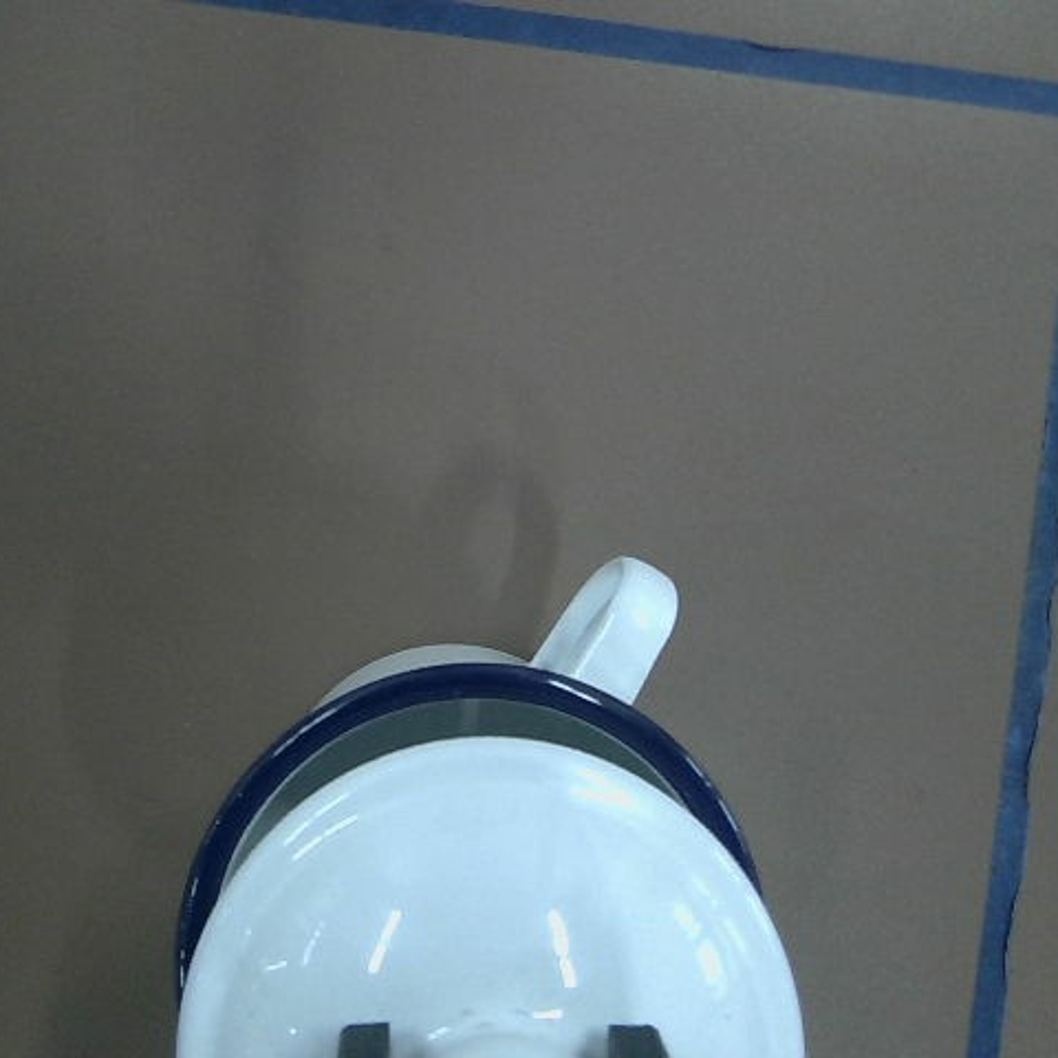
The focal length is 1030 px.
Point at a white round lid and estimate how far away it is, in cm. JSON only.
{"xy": [479, 893], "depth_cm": 13.0}
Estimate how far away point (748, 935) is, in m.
0.14
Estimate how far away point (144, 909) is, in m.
0.28
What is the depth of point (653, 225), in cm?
28.8
